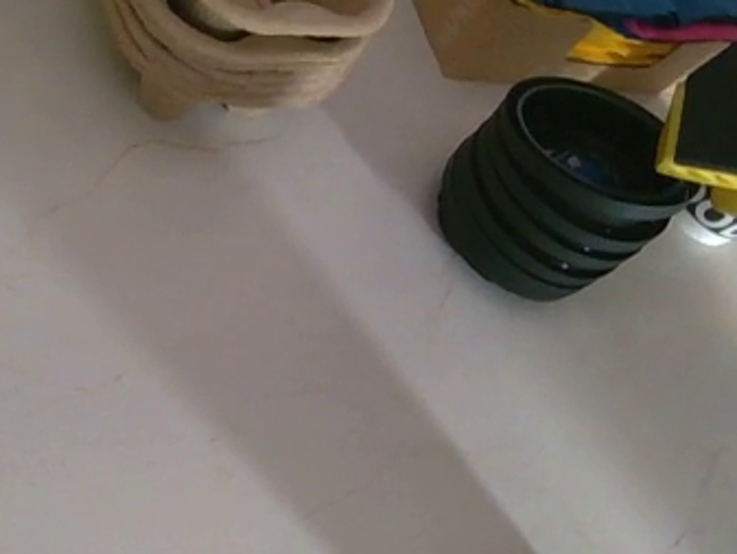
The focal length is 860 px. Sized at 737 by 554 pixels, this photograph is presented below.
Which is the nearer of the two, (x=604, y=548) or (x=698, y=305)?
(x=604, y=548)

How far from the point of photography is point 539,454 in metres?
0.391

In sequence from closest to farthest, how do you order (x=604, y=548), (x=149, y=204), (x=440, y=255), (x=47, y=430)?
1. (x=47, y=430)
2. (x=149, y=204)
3. (x=604, y=548)
4. (x=440, y=255)

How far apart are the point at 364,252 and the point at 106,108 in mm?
130

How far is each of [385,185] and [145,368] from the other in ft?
0.528

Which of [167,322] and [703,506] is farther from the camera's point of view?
[703,506]

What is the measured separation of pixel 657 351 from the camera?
1.525 ft

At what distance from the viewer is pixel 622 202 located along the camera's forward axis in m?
0.360

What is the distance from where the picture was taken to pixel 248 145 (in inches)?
15.20

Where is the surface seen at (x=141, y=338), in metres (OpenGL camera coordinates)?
(-0.086, -0.023, -0.316)

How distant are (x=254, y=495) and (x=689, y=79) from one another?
8.88 inches

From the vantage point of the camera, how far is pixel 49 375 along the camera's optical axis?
291 millimetres

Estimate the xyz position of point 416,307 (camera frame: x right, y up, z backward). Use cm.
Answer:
(2.1, -1.4, -39.3)

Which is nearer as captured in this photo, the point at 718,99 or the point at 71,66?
the point at 718,99

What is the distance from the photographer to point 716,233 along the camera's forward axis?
1.710ft

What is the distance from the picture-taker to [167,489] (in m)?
0.295

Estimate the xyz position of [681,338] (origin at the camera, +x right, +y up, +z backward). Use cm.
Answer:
(16.4, -3.3, -48.0)

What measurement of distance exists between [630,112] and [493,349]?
0.408 ft

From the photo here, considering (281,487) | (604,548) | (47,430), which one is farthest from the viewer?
(604,548)

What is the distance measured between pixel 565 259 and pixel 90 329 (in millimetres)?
204

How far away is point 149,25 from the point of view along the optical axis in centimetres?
30.7

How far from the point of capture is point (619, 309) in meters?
0.464

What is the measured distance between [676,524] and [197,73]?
29.7cm
